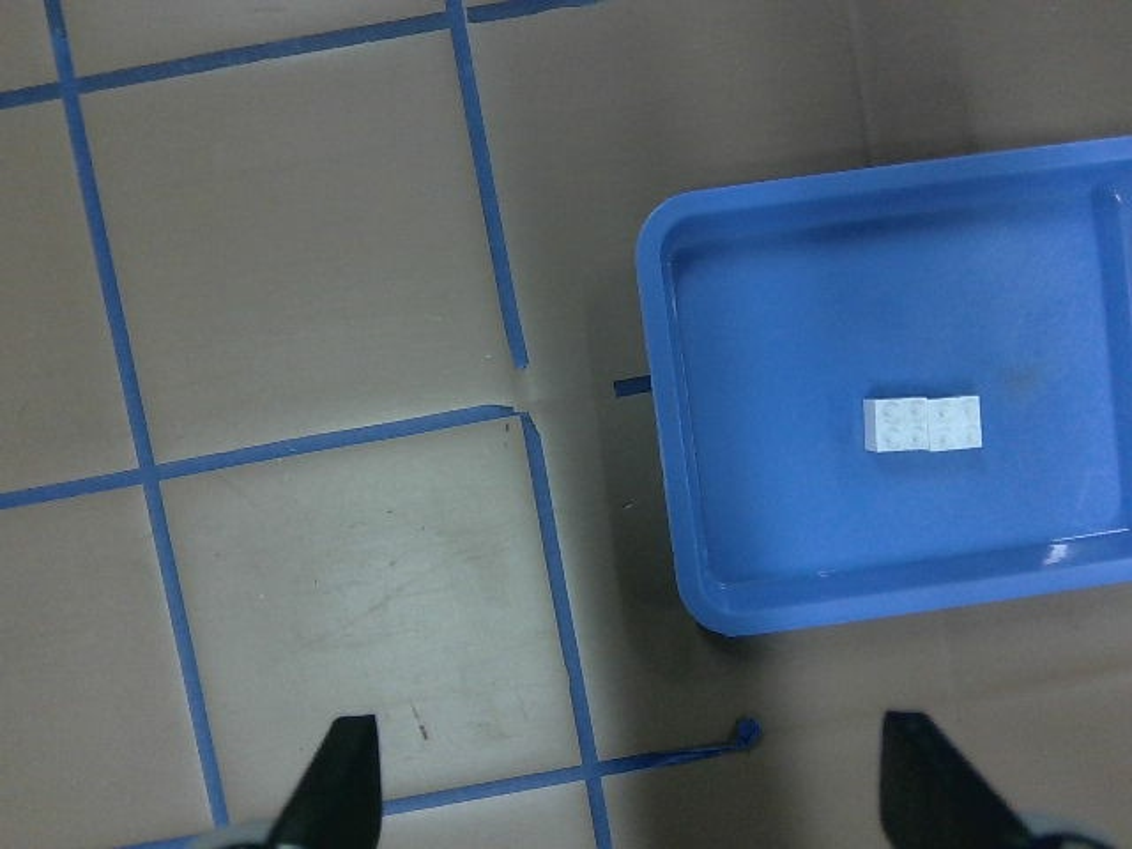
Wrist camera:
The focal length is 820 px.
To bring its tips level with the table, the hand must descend 36 centimetres.
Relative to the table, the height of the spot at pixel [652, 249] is 3 centimetres.
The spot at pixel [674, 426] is 3 centimetres above the table.
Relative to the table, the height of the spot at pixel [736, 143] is 0 centimetres.
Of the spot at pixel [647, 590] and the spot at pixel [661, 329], the spot at pixel [647, 590] is lower.
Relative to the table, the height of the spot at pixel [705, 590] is 3 centimetres.
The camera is 51 centimetres above the table.
